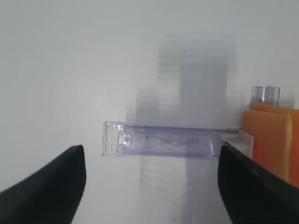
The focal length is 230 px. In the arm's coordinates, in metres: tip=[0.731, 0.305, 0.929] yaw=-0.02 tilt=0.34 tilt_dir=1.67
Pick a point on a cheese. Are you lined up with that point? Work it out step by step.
Cheese: pixel (273, 140)
Spot straight below the gripper: (154, 121)
Gap right in the image ≈ 0.096 m
Gap up in the image ≈ -0.007 m
Image right, in the arm's axes = (cos(yaw), sin(yaw)) = (cos(-0.02), sin(-0.02)) = (1.000, -0.020)
Image up, in the arm's axes = (-sin(yaw), cos(yaw)) = (0.020, 1.000)
Move = gap right × image right + gap up × image up = 0.096 × (1.000, -0.020) + (-0.007) × (0.020, 1.000) = (0.096, -0.009) m
New position = tip + move = (0.731, 0.305) + (0.096, -0.009) = (0.827, 0.296) m
Distance to move = √(0.096² + (-0.009)²) = 0.096 m
Lined up (within 0.02 m)? 0.096 ≥ 0.02, so no
